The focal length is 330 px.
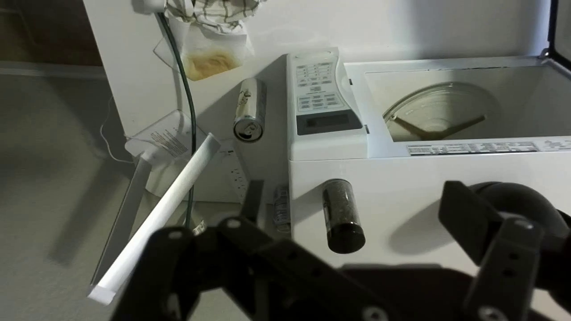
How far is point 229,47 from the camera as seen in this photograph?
2.049ft

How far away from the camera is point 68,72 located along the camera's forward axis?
136.4 centimetres

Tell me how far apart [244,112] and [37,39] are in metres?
1.233

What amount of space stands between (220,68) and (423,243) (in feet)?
1.633

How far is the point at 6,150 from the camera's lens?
1026 millimetres

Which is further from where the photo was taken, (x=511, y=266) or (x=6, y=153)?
(x=6, y=153)

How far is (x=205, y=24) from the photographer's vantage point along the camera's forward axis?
1.883 feet

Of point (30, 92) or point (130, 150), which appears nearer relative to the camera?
point (130, 150)

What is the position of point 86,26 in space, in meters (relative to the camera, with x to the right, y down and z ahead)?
(-0.777, -0.522, 1.263)

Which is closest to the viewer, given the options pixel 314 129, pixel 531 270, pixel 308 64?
pixel 531 270

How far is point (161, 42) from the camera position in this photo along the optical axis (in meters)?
0.621

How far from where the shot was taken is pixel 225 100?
2.316 feet

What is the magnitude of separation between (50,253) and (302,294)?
3.002ft

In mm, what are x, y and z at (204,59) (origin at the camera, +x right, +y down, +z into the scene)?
(-164, -201, 647)

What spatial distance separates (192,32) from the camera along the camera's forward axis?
596 mm

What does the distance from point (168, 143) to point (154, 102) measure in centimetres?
10.0

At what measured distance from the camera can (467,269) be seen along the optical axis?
586mm

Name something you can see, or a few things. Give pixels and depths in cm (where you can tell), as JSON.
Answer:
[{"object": "cable", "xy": [188, 93]}, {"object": "white upright bar", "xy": [157, 219], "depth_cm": 54.6}]
